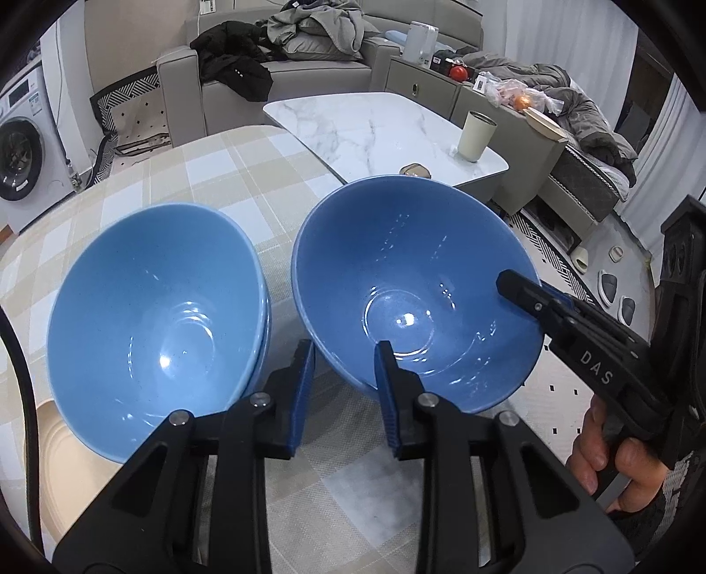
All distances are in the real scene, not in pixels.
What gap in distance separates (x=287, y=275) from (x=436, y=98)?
5.094ft

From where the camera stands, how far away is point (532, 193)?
48.88 inches

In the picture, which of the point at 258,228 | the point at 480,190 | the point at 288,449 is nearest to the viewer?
the point at 288,449

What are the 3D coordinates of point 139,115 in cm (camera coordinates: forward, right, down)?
(169.9, -198.3, -161.5)

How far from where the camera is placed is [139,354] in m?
0.209

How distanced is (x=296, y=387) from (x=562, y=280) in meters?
1.848

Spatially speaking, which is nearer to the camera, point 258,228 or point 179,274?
point 179,274

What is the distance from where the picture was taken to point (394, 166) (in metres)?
0.691

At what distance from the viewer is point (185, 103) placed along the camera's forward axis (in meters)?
1.221

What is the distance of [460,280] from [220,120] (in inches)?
75.02

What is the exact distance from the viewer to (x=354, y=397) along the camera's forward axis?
0.847 ft

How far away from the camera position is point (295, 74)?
1.490 m

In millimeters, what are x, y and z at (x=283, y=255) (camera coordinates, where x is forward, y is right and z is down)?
(343, -76, -32)

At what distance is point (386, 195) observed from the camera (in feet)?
0.754

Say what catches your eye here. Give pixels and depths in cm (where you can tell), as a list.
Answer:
- checked table [230, 177]: 42.4 cm
- cream plate [58, 459]
- cup [477, 135]: 75.5 cm
- marble coffee table [384, 128]: 86.0 cm
- darker blue bowl [415, 283]: 26.3 cm

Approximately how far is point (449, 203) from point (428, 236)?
3.9cm

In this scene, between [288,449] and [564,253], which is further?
[564,253]

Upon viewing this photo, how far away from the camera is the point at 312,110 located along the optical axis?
3.001ft
